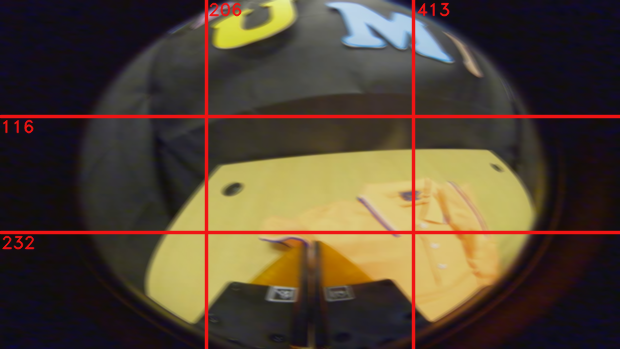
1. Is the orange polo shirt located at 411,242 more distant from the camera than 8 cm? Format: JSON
{"estimate": true}
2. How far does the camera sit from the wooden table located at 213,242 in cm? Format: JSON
{"estimate_cm": 22.3}
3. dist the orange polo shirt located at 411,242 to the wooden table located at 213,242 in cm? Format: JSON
{"estimate_cm": 33.2}
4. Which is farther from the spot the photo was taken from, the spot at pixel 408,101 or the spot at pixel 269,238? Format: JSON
{"estimate": "spot at pixel 408,101"}
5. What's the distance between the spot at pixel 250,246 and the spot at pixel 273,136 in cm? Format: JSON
{"estimate_cm": 35.4}
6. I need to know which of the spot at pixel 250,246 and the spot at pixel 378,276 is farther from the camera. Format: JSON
{"estimate": "spot at pixel 250,246"}
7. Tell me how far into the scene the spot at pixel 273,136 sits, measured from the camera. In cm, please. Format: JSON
{"estimate_cm": 44.8}
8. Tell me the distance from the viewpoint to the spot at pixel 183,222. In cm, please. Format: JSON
{"estimate_cm": 26.6}
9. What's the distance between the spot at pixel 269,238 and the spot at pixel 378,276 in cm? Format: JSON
{"estimate_cm": 14.5}
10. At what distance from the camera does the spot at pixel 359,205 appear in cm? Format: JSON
{"estimate_cm": 25.6}
